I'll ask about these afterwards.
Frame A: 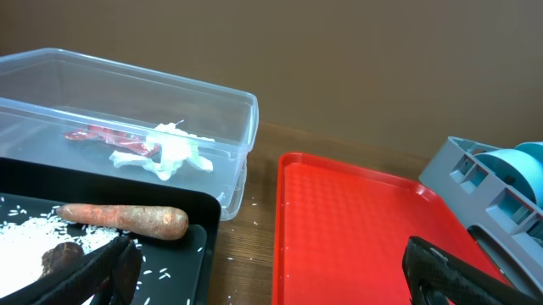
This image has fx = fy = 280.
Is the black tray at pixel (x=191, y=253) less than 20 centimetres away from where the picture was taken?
no
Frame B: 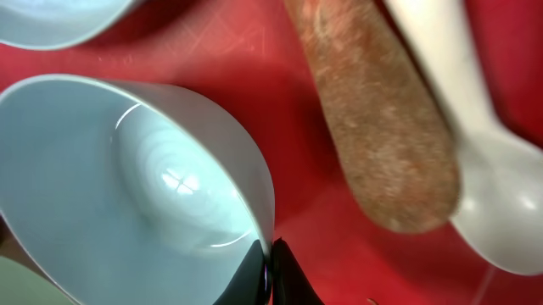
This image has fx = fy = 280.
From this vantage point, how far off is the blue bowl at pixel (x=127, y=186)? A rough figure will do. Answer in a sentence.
The blue bowl at pixel (x=127, y=186) has a depth from the camera of 14 centimetres.
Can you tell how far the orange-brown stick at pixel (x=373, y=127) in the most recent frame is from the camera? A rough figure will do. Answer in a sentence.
Measured from the camera, the orange-brown stick at pixel (x=373, y=127) in the most recent frame is 7 centimetres away.
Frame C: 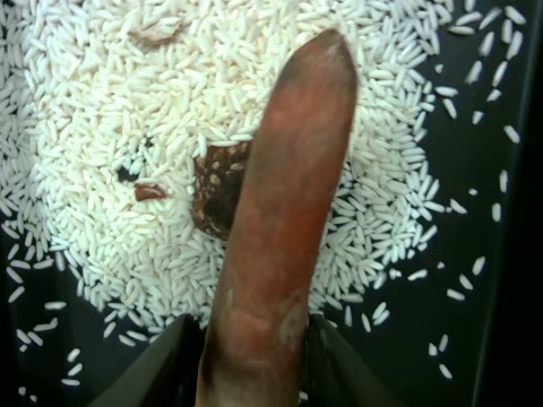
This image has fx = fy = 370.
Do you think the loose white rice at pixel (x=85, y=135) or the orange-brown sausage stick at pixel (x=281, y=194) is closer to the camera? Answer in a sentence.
Of the loose white rice at pixel (x=85, y=135) and the orange-brown sausage stick at pixel (x=281, y=194), the camera is closer to the orange-brown sausage stick.
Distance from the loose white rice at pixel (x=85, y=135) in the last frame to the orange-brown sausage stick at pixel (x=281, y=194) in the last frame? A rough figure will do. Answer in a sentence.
The Euclidean distance from the orange-brown sausage stick at pixel (x=281, y=194) in the last frame to the loose white rice at pixel (x=85, y=135) in the last frame measures 7 centimetres.
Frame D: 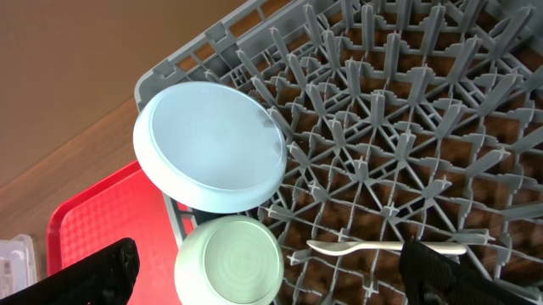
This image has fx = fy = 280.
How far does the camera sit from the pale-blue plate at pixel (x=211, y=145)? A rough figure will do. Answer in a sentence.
Seen from the camera, the pale-blue plate at pixel (x=211, y=145) lies at a depth of 30 centimetres.
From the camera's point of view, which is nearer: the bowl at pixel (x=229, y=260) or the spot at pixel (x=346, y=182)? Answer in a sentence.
Of the bowl at pixel (x=229, y=260) and the spot at pixel (x=346, y=182), the camera is closer to the bowl at pixel (x=229, y=260).
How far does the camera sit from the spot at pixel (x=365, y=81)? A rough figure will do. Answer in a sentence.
The spot at pixel (x=365, y=81) is at a depth of 38 centimetres.
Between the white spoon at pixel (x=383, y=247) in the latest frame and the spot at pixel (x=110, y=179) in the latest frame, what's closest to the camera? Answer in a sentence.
In the depth comparison of the white spoon at pixel (x=383, y=247) in the latest frame and the spot at pixel (x=110, y=179) in the latest frame, the closer one is the white spoon at pixel (x=383, y=247) in the latest frame.
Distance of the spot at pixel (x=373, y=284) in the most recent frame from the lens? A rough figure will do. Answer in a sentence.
The z-distance from the camera to the spot at pixel (x=373, y=284) in the most recent frame is 31 centimetres.
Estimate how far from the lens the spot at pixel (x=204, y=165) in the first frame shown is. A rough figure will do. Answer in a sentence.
The spot at pixel (x=204, y=165) in the first frame shown is at a depth of 30 centimetres.
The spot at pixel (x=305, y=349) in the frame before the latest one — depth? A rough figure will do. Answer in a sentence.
Measured from the camera, the spot at pixel (x=305, y=349) in the frame before the latest one is 9 centimetres away.
